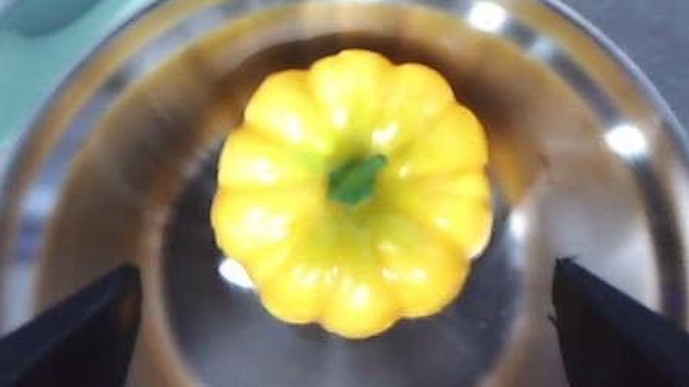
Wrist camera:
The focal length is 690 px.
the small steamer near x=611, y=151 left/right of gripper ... right
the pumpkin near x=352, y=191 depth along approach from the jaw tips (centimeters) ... 5
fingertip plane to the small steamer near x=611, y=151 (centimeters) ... 3
